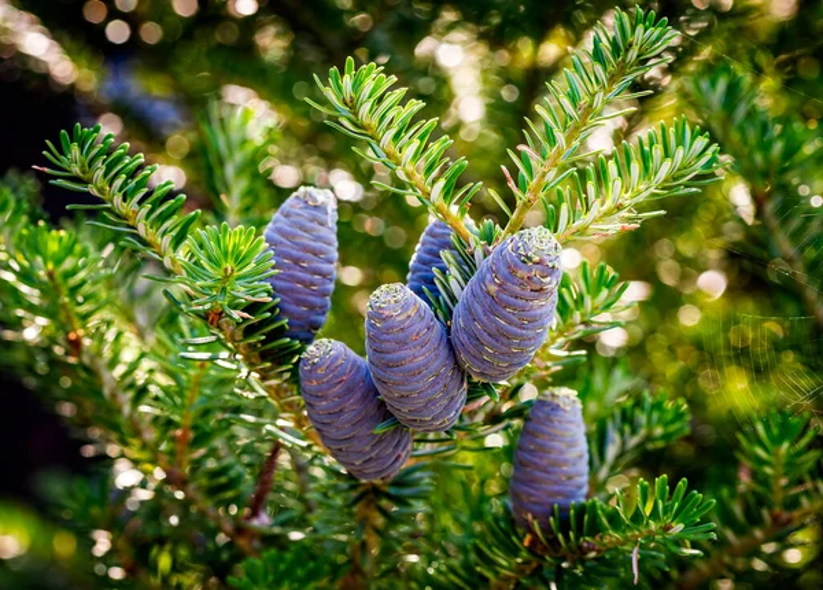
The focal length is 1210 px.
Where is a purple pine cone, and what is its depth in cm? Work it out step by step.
Location: (305, 260)
Endpoints: (302, 340), (307, 187)
Span in the image = sqrt((307 - 302)**2 + (340 - 187)**2) = 153 px
Real span ~ 5.6 cm
Depth = focal length * real span / span in the image = 1210 * 5.6 / 153 = 44.3 cm
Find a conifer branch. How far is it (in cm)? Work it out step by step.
Location: (183, 251)
Endpoints: (67, 133), (287, 364)
Span in the image = sqrt((287 - 67)**2 + (364 - 133)**2) = 319 px
Real span ~ 10.9 cm
Depth = focal length * real span / span in the image = 1210 * 10.9 / 319 = 41.3 cm
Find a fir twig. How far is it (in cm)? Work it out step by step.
Location: (585, 104)
Endpoints: (499, 239), (650, 11)
Span in the image = sqrt((650 - 499)**2 + (239 - 11)**2) = 273 px
Real span ~ 9.0 cm
Depth = focal length * real span / span in the image = 1210 * 9.0 / 273 = 39.9 cm
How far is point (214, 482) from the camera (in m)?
0.552
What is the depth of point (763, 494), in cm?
55.0
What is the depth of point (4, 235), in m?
0.532
